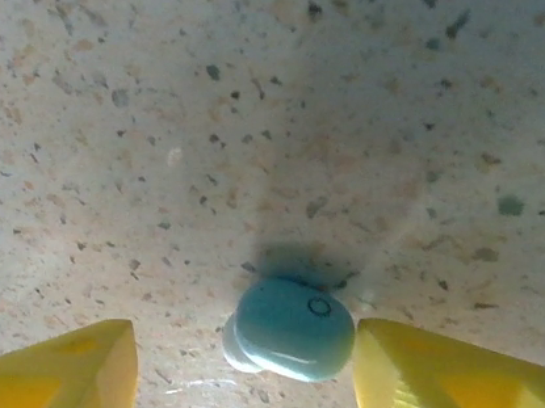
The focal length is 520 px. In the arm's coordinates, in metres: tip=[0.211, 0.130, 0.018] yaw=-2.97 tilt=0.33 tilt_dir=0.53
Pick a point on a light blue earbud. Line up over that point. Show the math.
Light blue earbud: at (289, 329)
Going straight down, the gripper lands at: (244, 345)
Gap right in the picture ≈ 0.008 m
Gap up in the picture ≈ 0.006 m
Picture right, in the arm's axes = (cos(yaw), sin(yaw)) = (cos(-2.97), sin(-2.97)) = (-0.985, -0.171)
Picture up, in the arm's axes = (-sin(yaw), cos(yaw)) = (0.171, -0.985)
Move = gap right × picture right + gap up × picture up = 0.008 × (-0.985, -0.171) + 0.006 × (0.171, -0.985) = (-0.007, -0.007) m
New position = tip + move = (0.211, 0.130) + (-0.007, -0.007) = (0.204, 0.123) m
Length of the move = √((-0.007)² + (-0.007)²) = 0.010 m
Lined up to begin with (within 0.02 m)? 0.010 < 0.02, so yes
